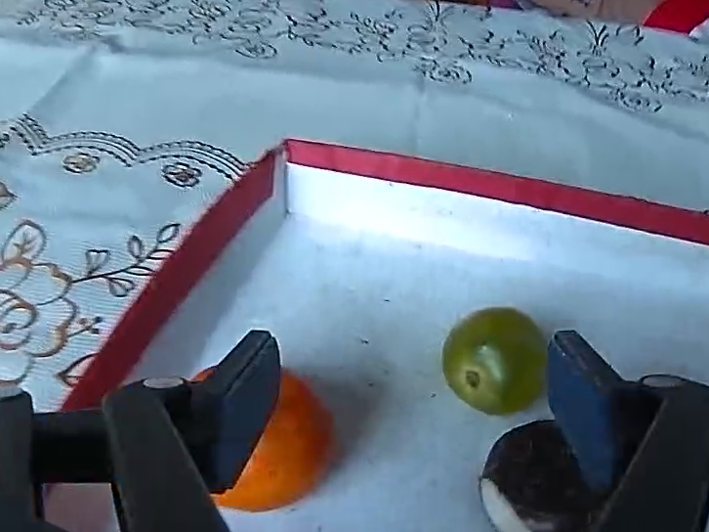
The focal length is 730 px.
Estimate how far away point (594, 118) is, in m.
0.408
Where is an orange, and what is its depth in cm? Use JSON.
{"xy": [294, 453], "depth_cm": 17.2}
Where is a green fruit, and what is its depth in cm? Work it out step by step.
Pixel: (495, 351)
Opposite edges: (493, 308), (493, 414)
Span in the image = 414 - 308 = 106 px
True span: about 3.2 cm
Distance from the camera = focal length * true span / span in the image = 730 * 3.2 / 106 = 22.0 cm
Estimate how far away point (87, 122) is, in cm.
34.7
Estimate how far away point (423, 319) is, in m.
0.252
